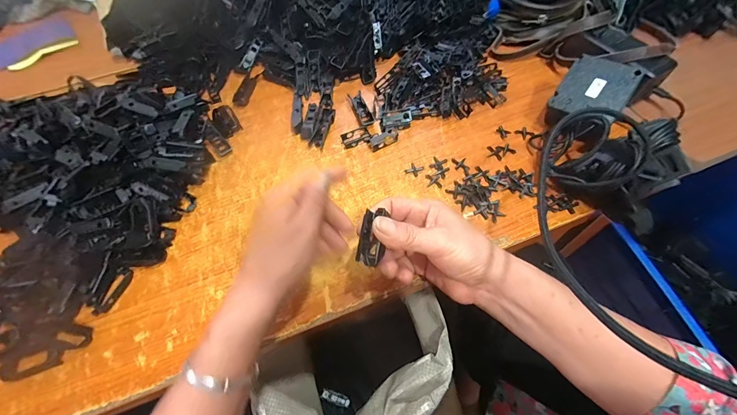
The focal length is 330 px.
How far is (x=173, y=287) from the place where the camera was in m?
0.349

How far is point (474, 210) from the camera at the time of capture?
1.230ft

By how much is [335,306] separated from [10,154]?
1.500 ft

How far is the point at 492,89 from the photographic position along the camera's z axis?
46.1 cm

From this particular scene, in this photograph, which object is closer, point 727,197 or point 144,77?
point 144,77

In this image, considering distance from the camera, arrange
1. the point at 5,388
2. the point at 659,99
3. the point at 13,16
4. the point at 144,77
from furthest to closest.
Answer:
the point at 13,16
the point at 144,77
the point at 659,99
the point at 5,388

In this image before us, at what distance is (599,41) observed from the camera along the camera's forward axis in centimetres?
43.7

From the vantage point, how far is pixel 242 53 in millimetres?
514

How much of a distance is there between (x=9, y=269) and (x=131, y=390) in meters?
0.187

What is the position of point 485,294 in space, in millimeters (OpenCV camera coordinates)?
(100, 75, 279)

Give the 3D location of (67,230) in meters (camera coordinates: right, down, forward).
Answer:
(-0.317, 0.025, 0.344)

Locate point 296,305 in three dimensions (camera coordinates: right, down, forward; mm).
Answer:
(-73, 100, 333)

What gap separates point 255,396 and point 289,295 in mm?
162

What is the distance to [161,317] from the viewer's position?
33.3cm

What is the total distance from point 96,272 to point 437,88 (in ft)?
1.490

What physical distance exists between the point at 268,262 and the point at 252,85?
362 mm

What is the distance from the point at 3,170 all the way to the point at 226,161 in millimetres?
269

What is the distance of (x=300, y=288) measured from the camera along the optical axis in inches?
13.41

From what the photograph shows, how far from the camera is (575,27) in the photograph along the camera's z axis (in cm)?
44.0

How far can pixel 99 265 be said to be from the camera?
0.335 meters

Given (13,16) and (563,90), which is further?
(13,16)

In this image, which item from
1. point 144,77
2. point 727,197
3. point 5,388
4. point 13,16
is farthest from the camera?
point 727,197

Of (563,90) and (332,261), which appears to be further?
(563,90)
